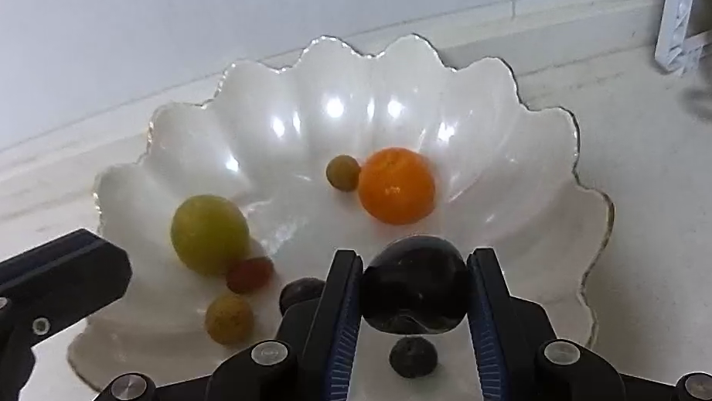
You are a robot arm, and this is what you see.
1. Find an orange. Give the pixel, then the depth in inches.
(397,185), 10.3 inches
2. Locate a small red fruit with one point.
(250,274)
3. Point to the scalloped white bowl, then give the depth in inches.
(284,98), 12.5 inches
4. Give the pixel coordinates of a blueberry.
(413,358)
